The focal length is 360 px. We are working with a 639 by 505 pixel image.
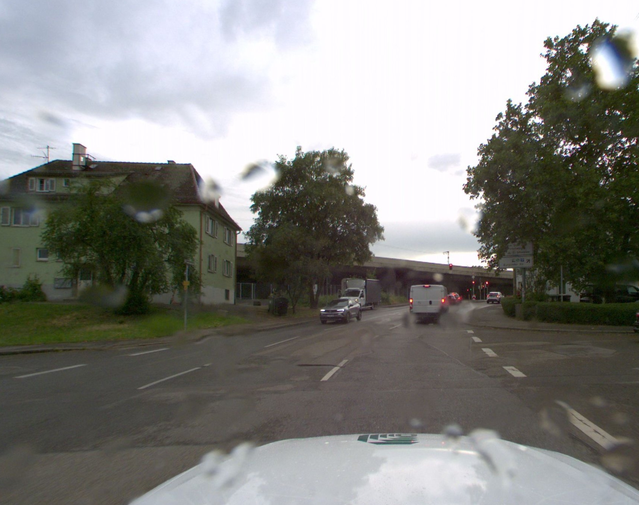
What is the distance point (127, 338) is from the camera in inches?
623

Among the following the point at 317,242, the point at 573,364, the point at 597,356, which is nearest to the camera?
the point at 573,364

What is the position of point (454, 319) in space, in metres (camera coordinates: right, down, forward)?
(8.87, 4.30, 22.28)

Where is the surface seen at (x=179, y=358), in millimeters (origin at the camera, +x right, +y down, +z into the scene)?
(-3756, 2941, 10623)

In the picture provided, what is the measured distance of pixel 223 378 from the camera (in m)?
7.35

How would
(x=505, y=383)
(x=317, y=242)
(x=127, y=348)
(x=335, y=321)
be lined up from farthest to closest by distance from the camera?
1. (x=317, y=242)
2. (x=335, y=321)
3. (x=127, y=348)
4. (x=505, y=383)

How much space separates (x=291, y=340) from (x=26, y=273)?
25009mm

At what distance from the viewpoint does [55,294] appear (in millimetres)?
29446

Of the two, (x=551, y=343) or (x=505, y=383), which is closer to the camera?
(x=505, y=383)

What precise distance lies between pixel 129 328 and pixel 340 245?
57.0 feet

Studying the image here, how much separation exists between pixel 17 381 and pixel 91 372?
1188 millimetres

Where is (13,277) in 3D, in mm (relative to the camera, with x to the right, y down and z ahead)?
(-21117, 1998, 29899)

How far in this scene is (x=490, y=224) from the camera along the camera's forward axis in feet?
76.1

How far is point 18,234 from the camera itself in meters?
30.3

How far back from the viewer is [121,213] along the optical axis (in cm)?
2116

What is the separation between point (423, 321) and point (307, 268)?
30.5 feet

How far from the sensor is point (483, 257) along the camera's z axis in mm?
23646

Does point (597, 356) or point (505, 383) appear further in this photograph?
point (597, 356)

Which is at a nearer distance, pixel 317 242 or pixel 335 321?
pixel 335 321

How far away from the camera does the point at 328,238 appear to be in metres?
30.8

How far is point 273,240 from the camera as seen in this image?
31.5 m

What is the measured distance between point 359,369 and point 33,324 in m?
20.1

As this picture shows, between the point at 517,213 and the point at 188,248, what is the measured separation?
20.6 meters
